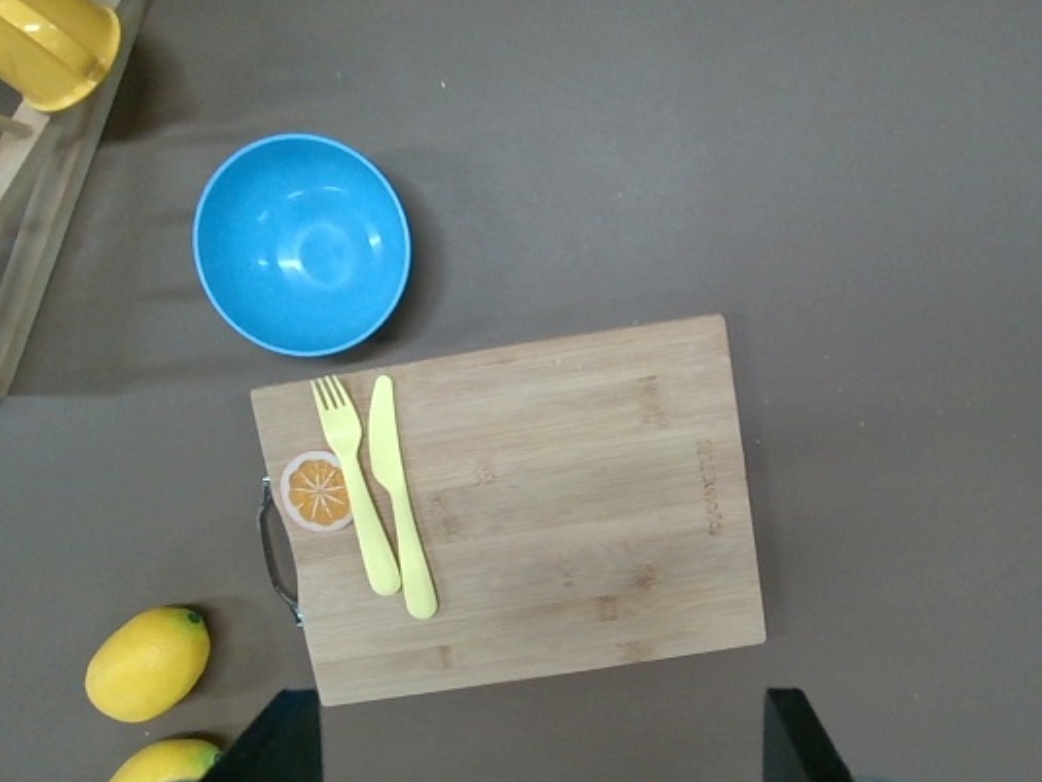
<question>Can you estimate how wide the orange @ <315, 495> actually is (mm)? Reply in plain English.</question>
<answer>To fit around the orange @ <315, 495>, the fingers should spread 44 mm.</answer>
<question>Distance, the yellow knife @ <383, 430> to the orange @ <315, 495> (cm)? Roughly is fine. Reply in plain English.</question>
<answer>The segment joining the yellow knife @ <383, 430> and the orange @ <315, 495> has a length of 7 cm.</answer>
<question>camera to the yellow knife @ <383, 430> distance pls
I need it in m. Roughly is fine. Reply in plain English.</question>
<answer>Relative to the camera, the yellow knife @ <383, 430> sits at a depth of 0.52 m.</answer>
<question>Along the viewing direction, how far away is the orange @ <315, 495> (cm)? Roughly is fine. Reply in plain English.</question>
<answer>The orange @ <315, 495> appears at a camera distance of 52 cm.</answer>
